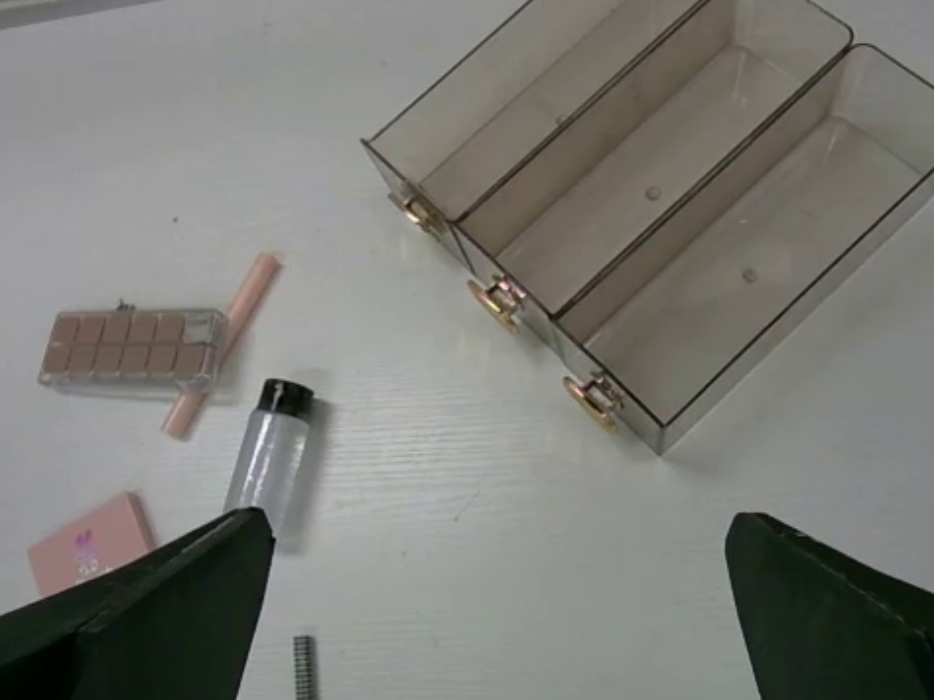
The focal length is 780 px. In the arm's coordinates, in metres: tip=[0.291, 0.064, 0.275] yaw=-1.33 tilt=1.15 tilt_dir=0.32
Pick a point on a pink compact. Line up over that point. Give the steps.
Pink compact: at (109, 539)
Where the gripper would land: (595, 602)
Gap right in the image ≈ -0.287 m
Gap up in the image ≈ 0.039 m
Image right, in the arm's axes = (cos(yaw), sin(yaw)) = (cos(-1.33), sin(-1.33)) = (0.238, -0.971)
Image up, in the arm's axes = (-sin(yaw), cos(yaw)) = (0.971, 0.238)
Move = gap right · image right + gap up · image up = -0.287 · (0.238, -0.971) + 0.039 · (0.971, 0.238) = (-0.030, 0.288) m
New position = tip + move = (0.291, 0.064) + (-0.030, 0.288) = (0.261, 0.352) m
Distance to move = √((-0.030)² + 0.288²) = 0.290 m
Already lined up (within 0.02 m)? 0.290 ≥ 0.02, so no
